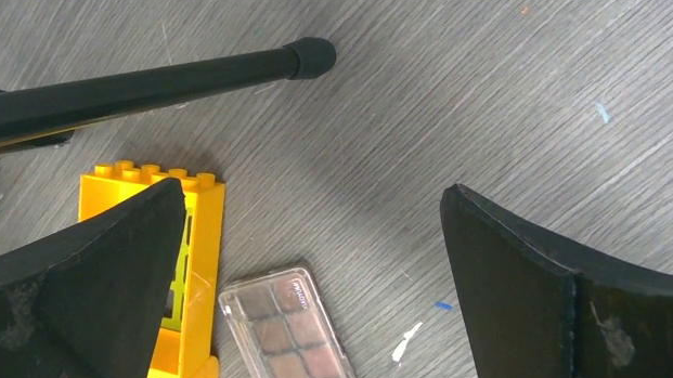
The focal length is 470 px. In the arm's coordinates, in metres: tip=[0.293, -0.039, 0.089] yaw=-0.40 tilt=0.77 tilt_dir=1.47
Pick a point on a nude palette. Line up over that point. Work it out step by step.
Nude palette: at (273, 310)
Where the gripper would land: (360, 152)
Error right in the image ~ -0.045 m
Error up in the image ~ -0.086 m
Image right, in the arm's axes = (cos(yaw), sin(yaw)) = (cos(-0.40), sin(-0.40)) = (0.921, -0.389)
Image up, in the arm's axes = (-sin(yaw), cos(yaw)) = (0.389, 0.921)
Move = error right * image right + error up * image up = -0.045 * (0.921, -0.389) + (-0.086) * (0.389, 0.921) = (-0.075, -0.062) m
Goal = tip + move = (0.293, -0.039) + (-0.075, -0.062) = (0.218, -0.101) m
Distance to move = sqrt((-0.075)**2 + (-0.062)**2) = 0.097 m
Lined up before moving (within 0.02 m)? 0.097 >= 0.02, so no
